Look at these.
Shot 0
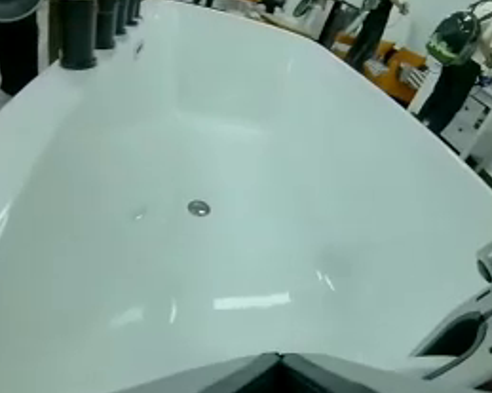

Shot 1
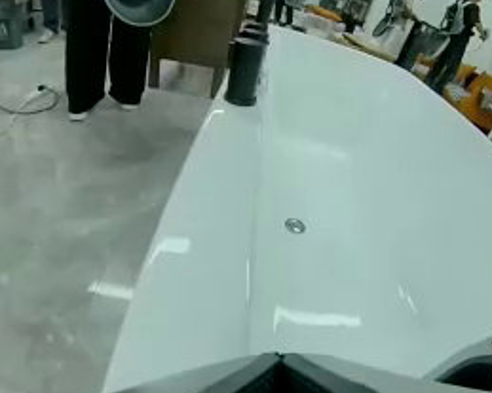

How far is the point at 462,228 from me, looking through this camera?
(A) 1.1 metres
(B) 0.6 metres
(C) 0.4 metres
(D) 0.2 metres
B
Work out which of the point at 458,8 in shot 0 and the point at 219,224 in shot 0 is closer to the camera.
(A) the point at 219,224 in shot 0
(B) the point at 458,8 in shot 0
A
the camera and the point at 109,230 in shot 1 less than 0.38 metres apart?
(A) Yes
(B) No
B
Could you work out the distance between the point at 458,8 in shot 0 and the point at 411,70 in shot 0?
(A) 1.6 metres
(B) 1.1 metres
B
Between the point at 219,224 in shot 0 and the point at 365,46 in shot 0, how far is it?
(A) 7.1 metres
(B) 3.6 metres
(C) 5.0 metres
B
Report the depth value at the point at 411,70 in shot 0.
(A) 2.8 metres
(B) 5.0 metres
A
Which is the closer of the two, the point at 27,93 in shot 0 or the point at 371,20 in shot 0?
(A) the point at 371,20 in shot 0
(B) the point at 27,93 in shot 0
B
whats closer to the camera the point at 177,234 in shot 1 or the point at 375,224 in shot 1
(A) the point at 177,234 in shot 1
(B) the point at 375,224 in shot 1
A
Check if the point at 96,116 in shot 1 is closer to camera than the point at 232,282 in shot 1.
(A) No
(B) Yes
A
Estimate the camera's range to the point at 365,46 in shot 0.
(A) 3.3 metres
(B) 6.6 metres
A
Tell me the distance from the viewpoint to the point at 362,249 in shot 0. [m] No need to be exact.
0.7 metres.
